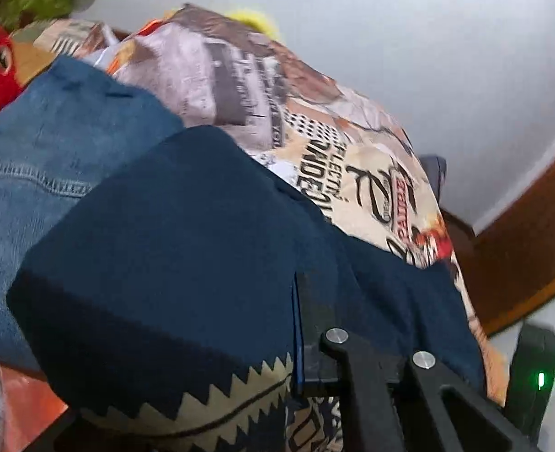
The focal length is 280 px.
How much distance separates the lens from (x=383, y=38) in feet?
3.361

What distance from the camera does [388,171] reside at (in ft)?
1.633

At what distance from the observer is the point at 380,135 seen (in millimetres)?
569

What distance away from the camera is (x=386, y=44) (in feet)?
3.422

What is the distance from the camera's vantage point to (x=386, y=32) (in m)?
0.999

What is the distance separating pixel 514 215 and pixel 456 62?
49.48 inches

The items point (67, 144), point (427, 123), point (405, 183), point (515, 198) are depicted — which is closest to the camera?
point (67, 144)

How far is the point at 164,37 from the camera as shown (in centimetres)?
34.0

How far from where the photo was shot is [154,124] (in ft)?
0.693

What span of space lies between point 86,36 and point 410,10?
4.246 ft

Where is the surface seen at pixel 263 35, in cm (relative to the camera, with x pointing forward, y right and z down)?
(50.8, -3.2, -41.1)

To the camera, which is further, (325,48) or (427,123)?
(427,123)

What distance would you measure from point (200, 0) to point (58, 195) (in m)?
1.277

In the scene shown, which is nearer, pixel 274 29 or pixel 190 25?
pixel 190 25

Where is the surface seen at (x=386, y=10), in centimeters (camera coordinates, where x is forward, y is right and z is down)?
(91.4, 49.0, -96.1)

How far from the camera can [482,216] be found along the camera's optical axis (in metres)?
1.816

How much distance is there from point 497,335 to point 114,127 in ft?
4.928
